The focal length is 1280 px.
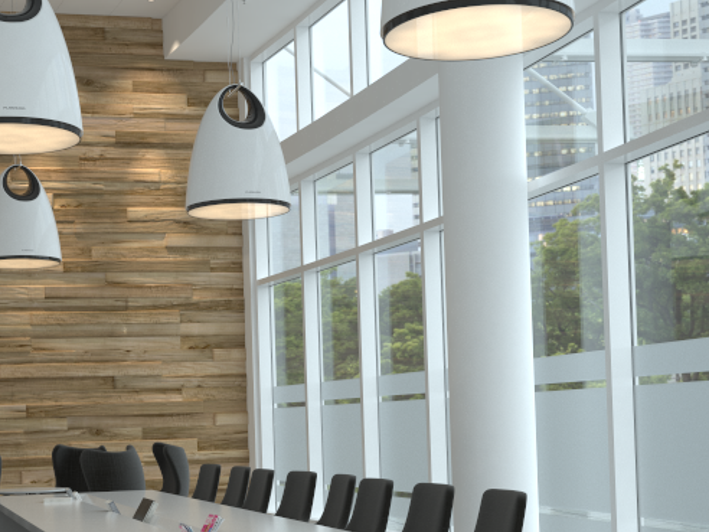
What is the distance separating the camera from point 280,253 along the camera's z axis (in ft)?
54.0

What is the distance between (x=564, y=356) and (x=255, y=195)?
2.76 metres

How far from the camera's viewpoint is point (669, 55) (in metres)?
9.09

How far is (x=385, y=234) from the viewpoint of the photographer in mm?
13687

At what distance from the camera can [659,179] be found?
9.16 m

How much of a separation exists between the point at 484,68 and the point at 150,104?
25.3ft

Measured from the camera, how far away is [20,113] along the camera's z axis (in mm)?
7278

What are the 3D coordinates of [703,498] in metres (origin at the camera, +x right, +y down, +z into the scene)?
(2.28, 1.52, 8.53)

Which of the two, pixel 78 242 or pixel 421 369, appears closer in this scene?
pixel 421 369

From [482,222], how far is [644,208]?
1267 millimetres

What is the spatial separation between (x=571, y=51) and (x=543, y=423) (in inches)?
116

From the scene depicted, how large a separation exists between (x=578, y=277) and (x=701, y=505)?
224cm

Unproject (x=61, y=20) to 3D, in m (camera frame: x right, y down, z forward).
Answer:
(-3.80, -3.17, 16.64)

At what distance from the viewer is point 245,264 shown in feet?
55.6

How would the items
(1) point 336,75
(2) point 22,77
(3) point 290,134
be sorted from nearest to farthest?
(2) point 22,77
(1) point 336,75
(3) point 290,134

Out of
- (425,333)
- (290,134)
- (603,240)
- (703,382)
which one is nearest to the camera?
(703,382)

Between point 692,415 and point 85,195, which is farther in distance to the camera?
point 85,195

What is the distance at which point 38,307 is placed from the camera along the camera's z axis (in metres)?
16.1

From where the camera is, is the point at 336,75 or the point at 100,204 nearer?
the point at 336,75

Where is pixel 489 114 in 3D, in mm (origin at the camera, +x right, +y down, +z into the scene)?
(1014, -1142, 10104)

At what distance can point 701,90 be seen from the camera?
873 cm

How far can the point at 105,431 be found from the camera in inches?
637

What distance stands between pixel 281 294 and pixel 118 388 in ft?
7.97
